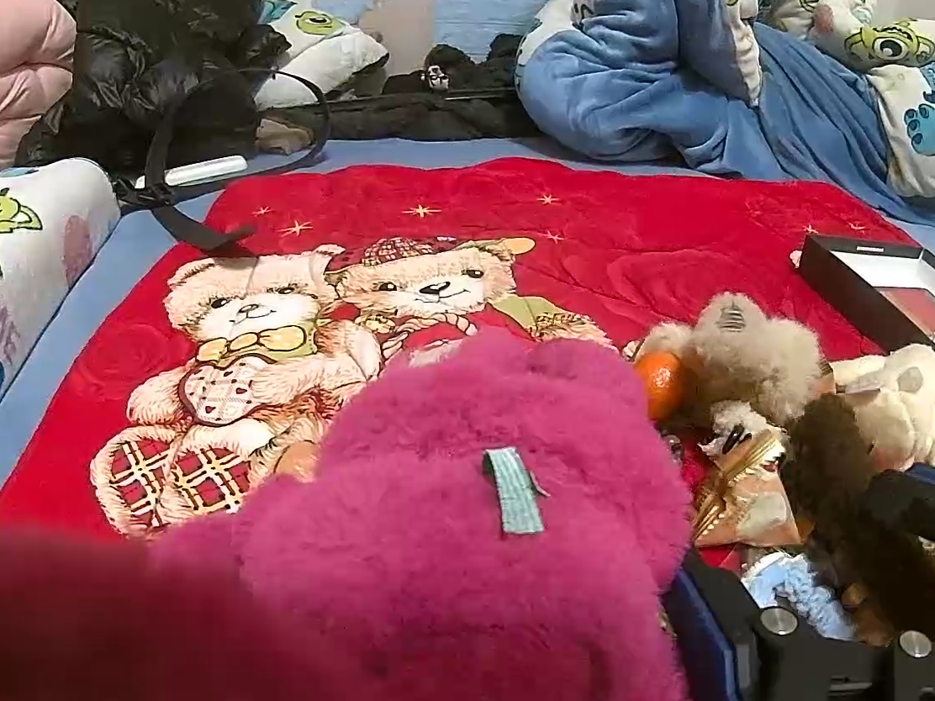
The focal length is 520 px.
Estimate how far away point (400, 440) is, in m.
0.104
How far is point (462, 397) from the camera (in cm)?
10.5
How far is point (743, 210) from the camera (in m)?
0.547
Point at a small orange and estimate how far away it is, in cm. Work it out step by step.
Position in the image: (661, 374)
Endpoints: (653, 352), (673, 412)
Size in pixels = √((673 - 653)² + (412 - 352)²) = 63 px
Real size ≈ 3.1 cm
Distance = focal length × real size / size in pixels = 520 × 3.1 / 63 = 25.6 cm
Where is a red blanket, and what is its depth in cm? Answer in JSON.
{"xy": [540, 245], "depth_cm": 43.0}
